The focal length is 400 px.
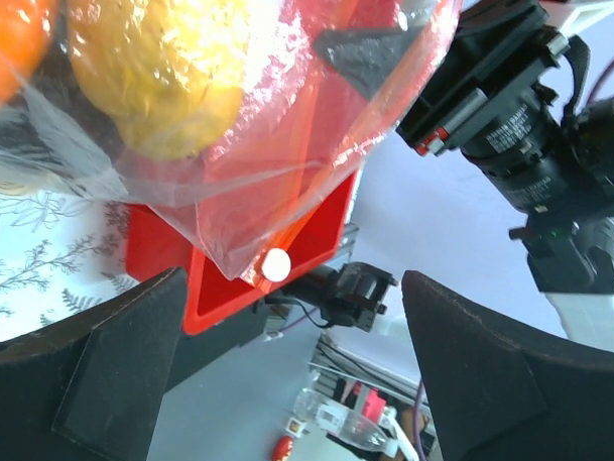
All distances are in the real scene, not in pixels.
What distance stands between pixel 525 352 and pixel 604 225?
281 millimetres

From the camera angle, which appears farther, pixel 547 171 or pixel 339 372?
pixel 339 372

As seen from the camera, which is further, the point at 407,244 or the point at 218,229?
the point at 407,244

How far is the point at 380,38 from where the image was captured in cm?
12.2

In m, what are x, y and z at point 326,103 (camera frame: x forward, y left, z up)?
(0.132, -0.006, 0.042)

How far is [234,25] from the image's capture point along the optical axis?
0.113 metres

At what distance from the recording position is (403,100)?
0.132 metres

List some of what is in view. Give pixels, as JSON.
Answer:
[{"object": "bag", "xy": [243, 177]}]

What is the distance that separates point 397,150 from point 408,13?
694 millimetres

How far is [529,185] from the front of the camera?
0.277m

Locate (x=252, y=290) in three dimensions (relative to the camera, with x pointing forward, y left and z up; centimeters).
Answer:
(32.8, 4.5, -4.9)

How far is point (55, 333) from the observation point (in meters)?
0.082

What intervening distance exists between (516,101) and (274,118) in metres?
0.180

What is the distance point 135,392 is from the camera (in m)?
0.102

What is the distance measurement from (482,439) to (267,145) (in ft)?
0.340

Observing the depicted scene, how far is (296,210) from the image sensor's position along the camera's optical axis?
0.154 meters

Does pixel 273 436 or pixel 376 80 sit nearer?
pixel 376 80

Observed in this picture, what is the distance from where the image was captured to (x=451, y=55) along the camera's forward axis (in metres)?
0.232
